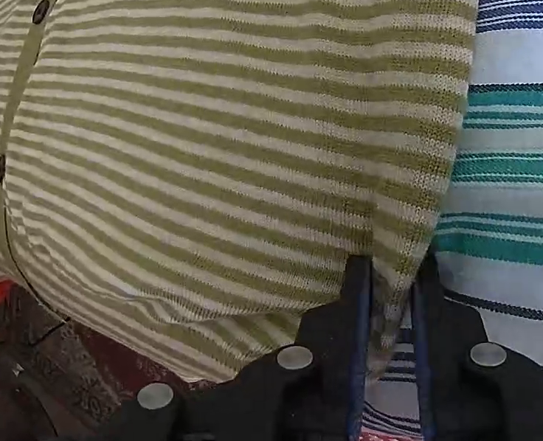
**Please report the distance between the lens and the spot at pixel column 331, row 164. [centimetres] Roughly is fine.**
It's roughly 12 cm from the lens.

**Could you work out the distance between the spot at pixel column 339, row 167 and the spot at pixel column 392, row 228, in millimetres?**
approx 22 mm

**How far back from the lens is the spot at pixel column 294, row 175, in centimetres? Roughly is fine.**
Depth: 13 cm.

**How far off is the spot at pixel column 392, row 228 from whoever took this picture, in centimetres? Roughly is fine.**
It's roughly 11 cm from the lens.

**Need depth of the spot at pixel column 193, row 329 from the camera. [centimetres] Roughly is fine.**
About 15 cm.

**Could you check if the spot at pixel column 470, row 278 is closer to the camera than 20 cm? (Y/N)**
Y.

